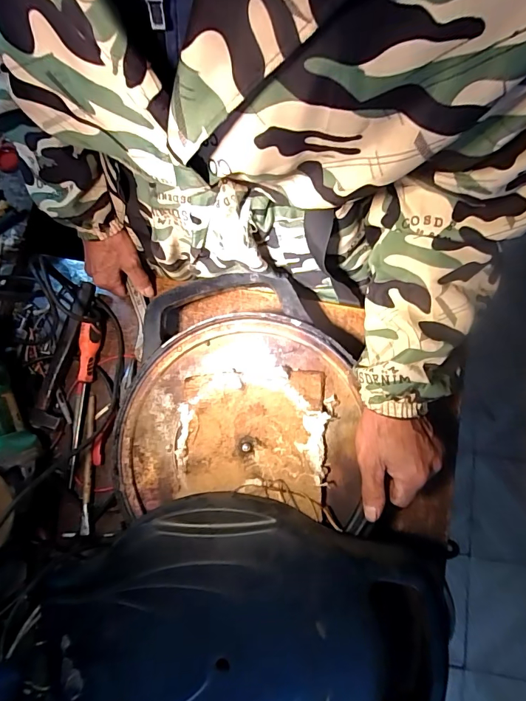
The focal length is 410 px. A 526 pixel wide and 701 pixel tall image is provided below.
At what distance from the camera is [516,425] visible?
49.88 inches

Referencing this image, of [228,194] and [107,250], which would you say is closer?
[228,194]

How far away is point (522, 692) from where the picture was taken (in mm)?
1066

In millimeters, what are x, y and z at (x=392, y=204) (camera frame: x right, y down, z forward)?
(117, -132, 374)

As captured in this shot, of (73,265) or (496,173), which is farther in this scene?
(73,265)

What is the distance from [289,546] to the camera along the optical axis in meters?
0.395

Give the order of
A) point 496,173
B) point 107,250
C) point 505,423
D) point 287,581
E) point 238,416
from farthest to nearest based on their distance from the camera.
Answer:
1. point 505,423
2. point 107,250
3. point 238,416
4. point 287,581
5. point 496,173

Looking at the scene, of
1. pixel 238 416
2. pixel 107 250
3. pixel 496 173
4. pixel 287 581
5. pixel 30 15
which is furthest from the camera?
pixel 107 250

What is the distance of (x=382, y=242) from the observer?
401 millimetres

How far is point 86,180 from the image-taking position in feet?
1.540

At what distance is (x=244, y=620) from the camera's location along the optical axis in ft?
1.304

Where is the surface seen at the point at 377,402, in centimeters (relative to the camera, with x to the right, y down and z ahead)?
(11.6, 5.2, 41.5)

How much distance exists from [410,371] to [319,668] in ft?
0.992

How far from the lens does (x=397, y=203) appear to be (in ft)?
1.217

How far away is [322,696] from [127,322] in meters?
0.496

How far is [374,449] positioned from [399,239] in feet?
0.680

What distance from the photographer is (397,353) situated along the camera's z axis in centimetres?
38.8

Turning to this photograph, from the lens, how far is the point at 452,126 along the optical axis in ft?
0.764

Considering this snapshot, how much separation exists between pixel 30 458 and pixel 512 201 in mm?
571

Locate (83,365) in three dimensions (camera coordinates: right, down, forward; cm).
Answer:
(-24.4, 2.1, 55.9)

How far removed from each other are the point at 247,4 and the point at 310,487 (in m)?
0.396

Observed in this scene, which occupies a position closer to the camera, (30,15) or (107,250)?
(30,15)

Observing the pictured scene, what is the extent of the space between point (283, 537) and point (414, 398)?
7.27 inches
